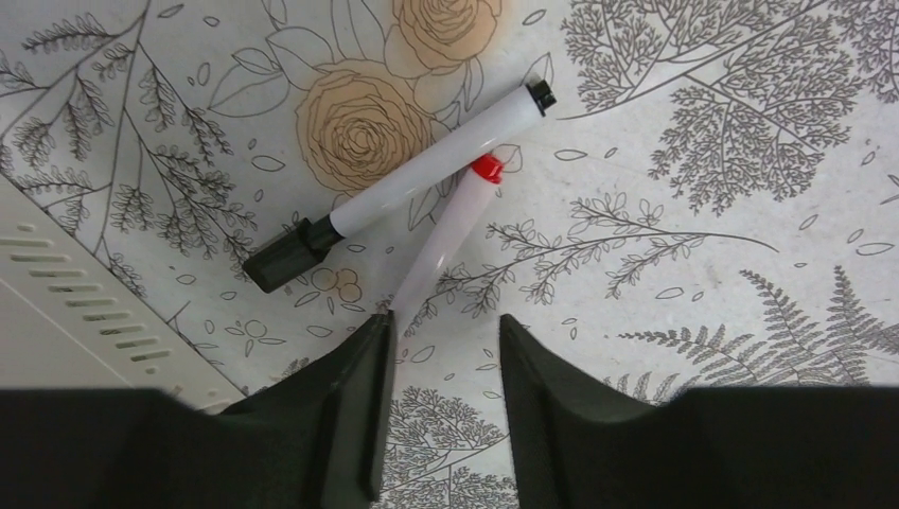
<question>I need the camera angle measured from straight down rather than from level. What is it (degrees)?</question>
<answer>28°</answer>
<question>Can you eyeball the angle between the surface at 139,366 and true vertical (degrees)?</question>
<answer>2°</answer>
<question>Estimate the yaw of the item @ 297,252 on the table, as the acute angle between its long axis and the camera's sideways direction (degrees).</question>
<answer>32°</answer>
